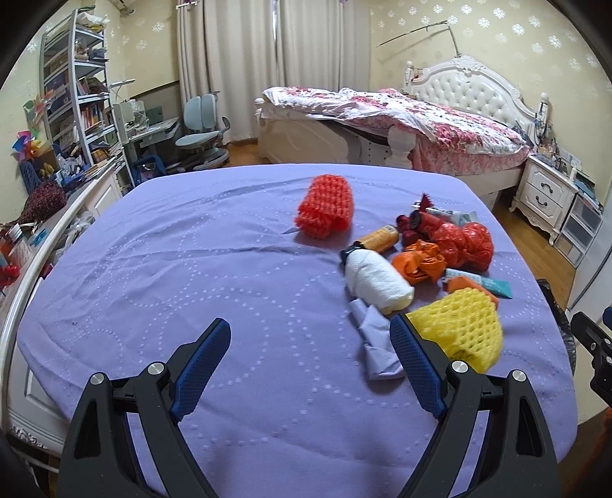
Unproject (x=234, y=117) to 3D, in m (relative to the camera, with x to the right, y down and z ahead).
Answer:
(-0.859, -1.655, 2.319)

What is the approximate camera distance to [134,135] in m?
1.412

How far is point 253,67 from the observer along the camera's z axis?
1971 mm

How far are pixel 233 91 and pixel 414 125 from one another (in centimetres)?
244.2

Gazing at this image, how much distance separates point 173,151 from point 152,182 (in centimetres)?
227.6

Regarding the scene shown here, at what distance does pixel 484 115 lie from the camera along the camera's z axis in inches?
59.55

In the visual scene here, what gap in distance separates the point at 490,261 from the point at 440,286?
6.9 cm

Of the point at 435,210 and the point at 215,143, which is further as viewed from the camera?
the point at 215,143

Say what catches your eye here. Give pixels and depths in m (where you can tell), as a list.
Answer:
- white roll [375,282]: 0.176 m
- orange wrapper [421,262]: 0.188 m
- red plastic bag [463,239]: 0.204 m
- yellow foam net [463,330]
- red foam net [325,207]
- crumpled pale paper [377,345]: 0.148 m

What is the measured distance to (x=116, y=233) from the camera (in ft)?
0.976

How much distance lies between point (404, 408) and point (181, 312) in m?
0.203

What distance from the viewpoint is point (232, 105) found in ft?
7.229

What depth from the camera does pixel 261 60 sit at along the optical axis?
1.946m

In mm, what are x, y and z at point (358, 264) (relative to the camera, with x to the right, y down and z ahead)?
(41, 6, 190)

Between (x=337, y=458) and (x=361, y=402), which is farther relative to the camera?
(x=361, y=402)

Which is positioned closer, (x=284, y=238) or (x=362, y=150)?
(x=284, y=238)

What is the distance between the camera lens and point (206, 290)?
0.213 meters

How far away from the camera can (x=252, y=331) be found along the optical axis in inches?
7.12
